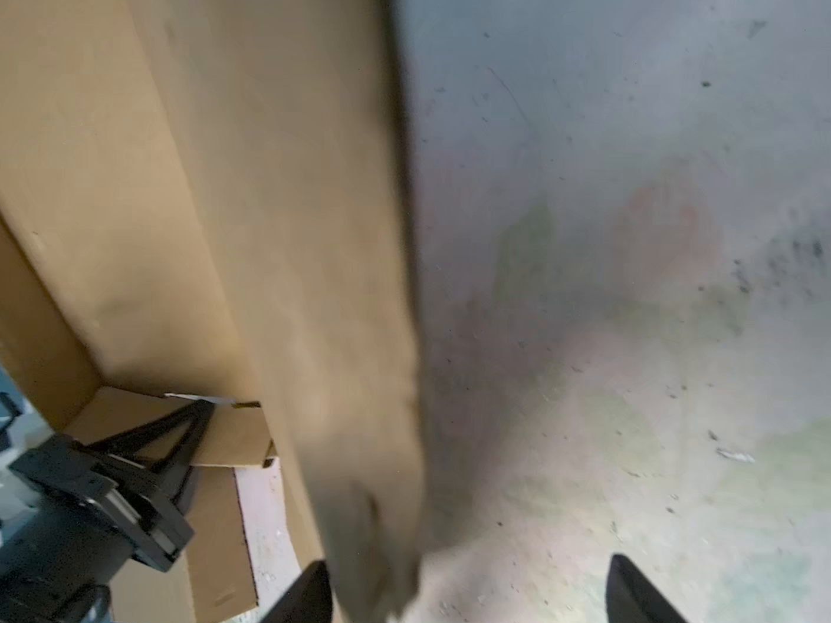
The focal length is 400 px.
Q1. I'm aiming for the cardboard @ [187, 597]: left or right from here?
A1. Left.

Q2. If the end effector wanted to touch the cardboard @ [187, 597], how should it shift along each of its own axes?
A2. Left 23.5cm, down 24.6cm, forward 15.9cm.

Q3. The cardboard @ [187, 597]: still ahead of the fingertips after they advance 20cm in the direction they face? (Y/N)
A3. N.

